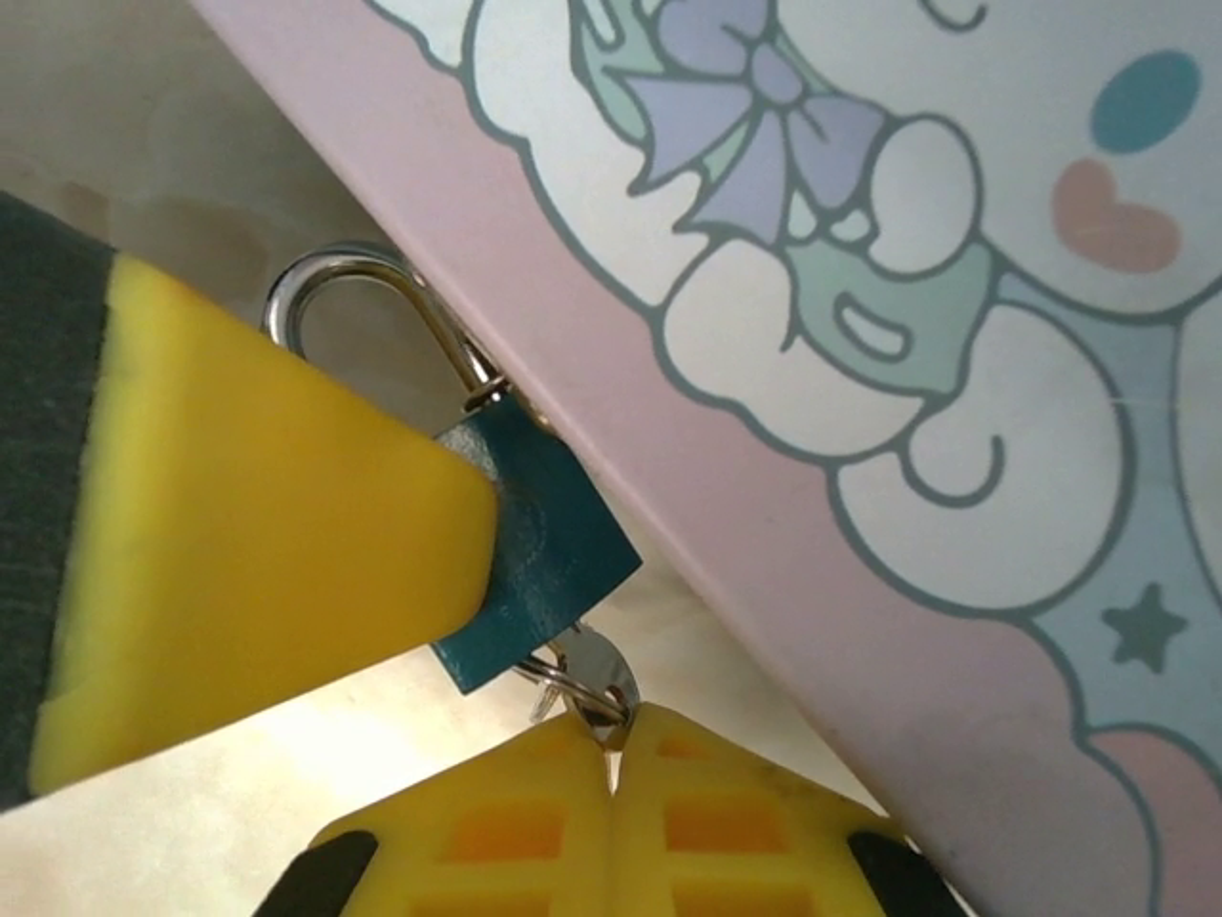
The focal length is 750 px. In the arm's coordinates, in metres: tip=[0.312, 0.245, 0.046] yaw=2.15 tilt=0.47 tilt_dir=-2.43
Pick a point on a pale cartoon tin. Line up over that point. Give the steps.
Pale cartoon tin: at (860, 383)
Where the gripper would land: (628, 675)
Error right in the image ≈ 0.019 m
Error up in the image ≈ 0.040 m
Image right, in the arm's axes = (cos(yaw), sin(yaw)) = (cos(2.15), sin(2.15)) = (-0.547, 0.837)
Image up, in the arm's axes = (-sin(yaw), cos(yaw)) = (-0.837, -0.547)
Move = error right × image right + error up × image up = 0.019 × (-0.547, 0.837) + 0.040 × (-0.837, -0.547) = (-0.044, -0.006) m
New position = tip + move = (0.312, 0.245) + (-0.044, -0.006) = (0.268, 0.239) m
Length of the move = √((-0.044)² + (-0.006)²) = 0.044 m
Lined up already (within 0.02 m)? 0.044 ≥ 0.02, so no
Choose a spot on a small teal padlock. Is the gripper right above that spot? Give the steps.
Small teal padlock: at (545, 554)
Where the gripper would land: (628, 675)
Error right in the image ≈ -0.007 m
Error up in the image ≈ 0.026 m
Image right, in the arm's axes = (cos(yaw), sin(yaw)) = (cos(2.15), sin(2.15)) = (-0.547, 0.837)
Image up, in the arm's axes = (-sin(yaw), cos(yaw)) = (-0.837, -0.547)
Move = error right × image right + error up × image up = -0.007 × (-0.547, 0.837) + 0.026 × (-0.837, -0.547) = (-0.018, -0.020) m
New position = tip + move = (0.312, 0.245) + (-0.018, -0.020) = (0.294, 0.225) m
Length of the move = √((-0.018)² + (-0.020)²) = 0.027 m
Lined up (within 0.02 m)? 0.027 ≥ 0.02, so no
